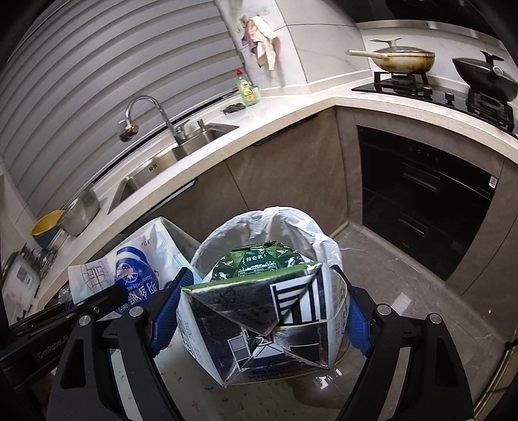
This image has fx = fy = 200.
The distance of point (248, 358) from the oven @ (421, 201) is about 82.2 centimeters.
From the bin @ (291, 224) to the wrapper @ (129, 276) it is 24.7 centimeters.
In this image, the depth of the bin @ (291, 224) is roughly 32.3 centimeters.
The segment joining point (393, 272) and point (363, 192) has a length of 45.2 centimeters.
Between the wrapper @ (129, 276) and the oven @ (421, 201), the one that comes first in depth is the wrapper.
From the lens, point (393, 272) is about 85.1 centimeters away.
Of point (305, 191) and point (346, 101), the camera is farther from point (305, 191).
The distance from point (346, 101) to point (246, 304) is 78.4 centimeters.
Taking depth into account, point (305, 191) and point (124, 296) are 78.5 centimeters apart.
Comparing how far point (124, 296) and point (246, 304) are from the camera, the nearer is point (246, 304).
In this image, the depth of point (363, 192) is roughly 89.5 centimeters.
